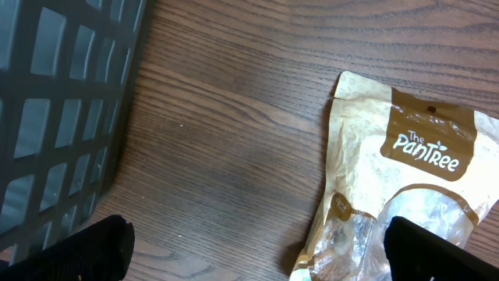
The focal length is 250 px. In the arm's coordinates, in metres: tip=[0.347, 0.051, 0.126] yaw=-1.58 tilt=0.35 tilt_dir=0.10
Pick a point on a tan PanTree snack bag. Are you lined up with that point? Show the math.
Tan PanTree snack bag: pixel (413, 159)
Where the gripper would land: (255, 163)
Offset right in the image ≈ 0.123 m
Offset up in the image ≈ 0.010 m
Image right, in the arm's axes = (cos(yaw), sin(yaw)) = (cos(-1.58), sin(-1.58)) = (-0.009, -1.000)
Image up, in the arm's axes = (-sin(yaw), cos(yaw)) = (1.000, -0.009)
Move = offset right * image right + offset up * image up = 0.123 * (-0.009, -1.000) + 0.010 * (1.000, -0.009) = (0.009, -0.123) m
Goal = tip + move = (0.347, 0.051) + (0.009, -0.123) = (0.356, -0.072) m
Distance to move = sqrt(0.009^2 + (-0.123)^2) = 0.123 m
Lined up (within 0.02 m)? 0.123 >= 0.02, so no
